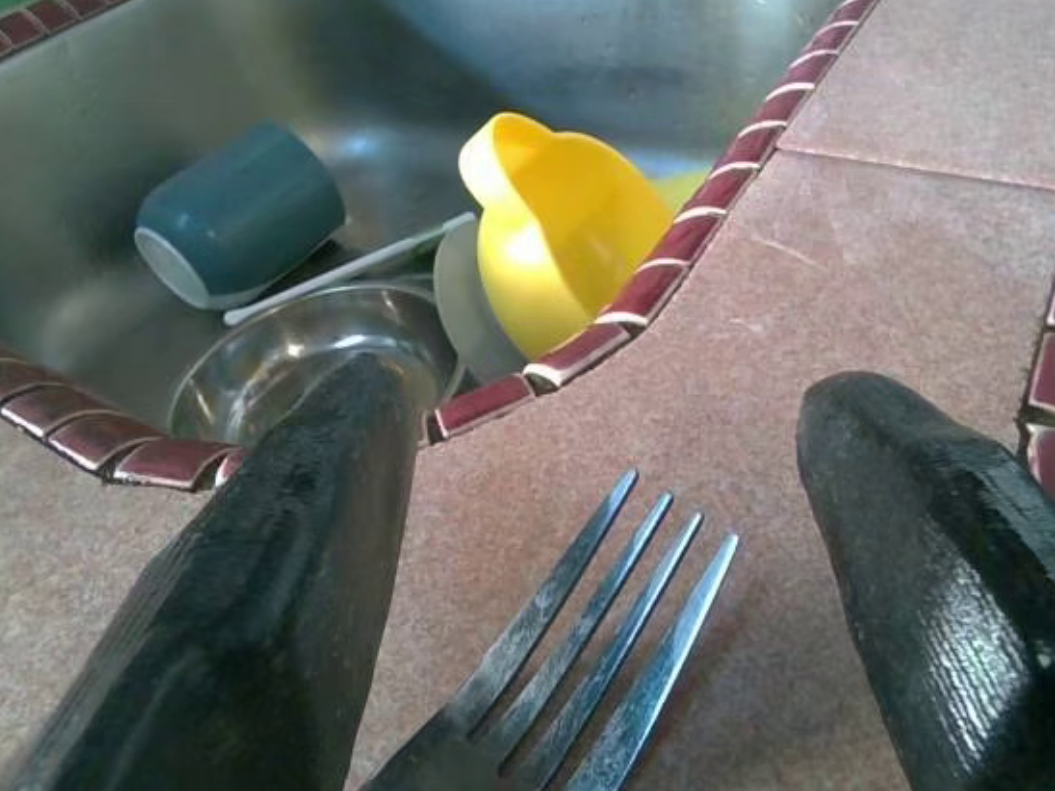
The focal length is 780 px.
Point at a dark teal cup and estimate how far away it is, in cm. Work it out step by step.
Position in the image: (239, 210)
Edges: (159, 278), (317, 158)
Apparent span = sqrt((317 - 159)^2 + (278 - 158)^2) = 198 px
True span ≈ 10.9 cm
Depth = focal length * true span / apparent span = 780 * 10.9 / 198 = 42.9 cm
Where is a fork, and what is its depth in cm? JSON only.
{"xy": [597, 688], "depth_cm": 9.7}
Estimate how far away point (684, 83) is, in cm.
38.8
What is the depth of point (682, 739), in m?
0.092
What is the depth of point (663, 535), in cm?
11.2
